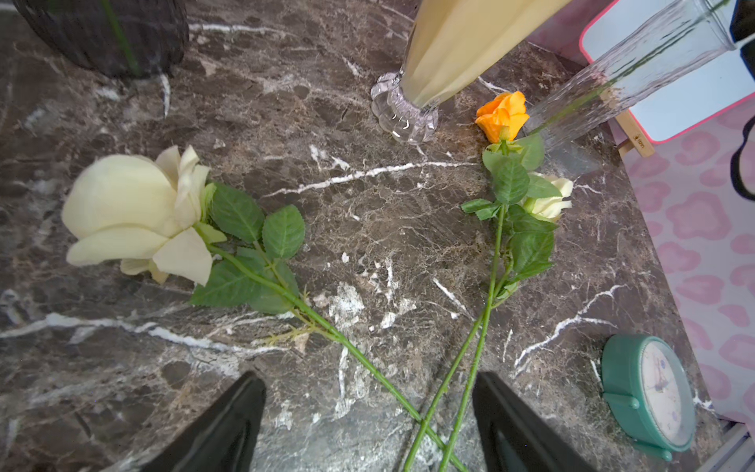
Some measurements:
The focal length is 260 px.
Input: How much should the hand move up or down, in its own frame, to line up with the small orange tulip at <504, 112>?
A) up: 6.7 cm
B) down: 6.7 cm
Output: A) up: 6.7 cm
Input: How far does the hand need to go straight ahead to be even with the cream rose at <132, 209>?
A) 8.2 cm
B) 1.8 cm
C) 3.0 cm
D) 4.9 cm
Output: A) 8.2 cm
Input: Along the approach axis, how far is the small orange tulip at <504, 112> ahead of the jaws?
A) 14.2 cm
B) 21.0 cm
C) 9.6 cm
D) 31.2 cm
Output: D) 31.2 cm
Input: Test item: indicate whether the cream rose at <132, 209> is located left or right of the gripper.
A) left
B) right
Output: A) left
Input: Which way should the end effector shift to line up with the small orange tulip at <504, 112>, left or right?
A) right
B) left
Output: A) right
